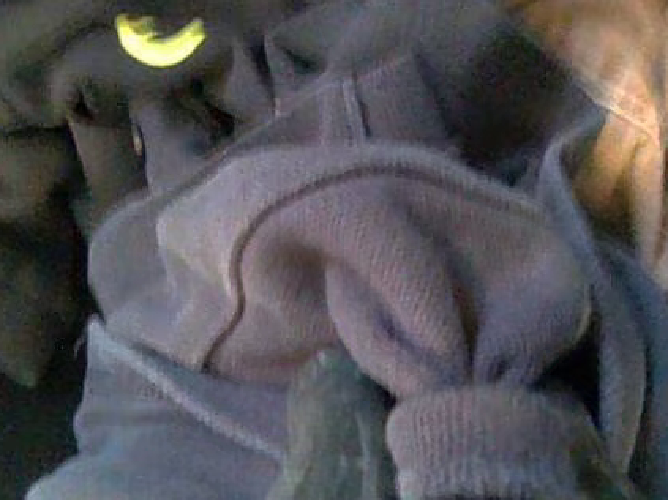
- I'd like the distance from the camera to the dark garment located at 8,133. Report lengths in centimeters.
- approximately 17.7 centimeters
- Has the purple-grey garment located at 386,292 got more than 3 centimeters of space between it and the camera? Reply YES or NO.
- YES
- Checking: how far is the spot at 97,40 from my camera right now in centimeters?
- approximately 16.3 centimeters
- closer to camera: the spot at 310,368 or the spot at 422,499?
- the spot at 422,499
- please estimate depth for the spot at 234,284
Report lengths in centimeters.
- approximately 9.5 centimeters
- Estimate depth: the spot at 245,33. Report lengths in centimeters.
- approximately 16.7 centimeters
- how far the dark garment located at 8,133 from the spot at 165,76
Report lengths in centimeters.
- approximately 4.8 centimeters
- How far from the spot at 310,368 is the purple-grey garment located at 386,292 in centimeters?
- approximately 1.4 centimeters
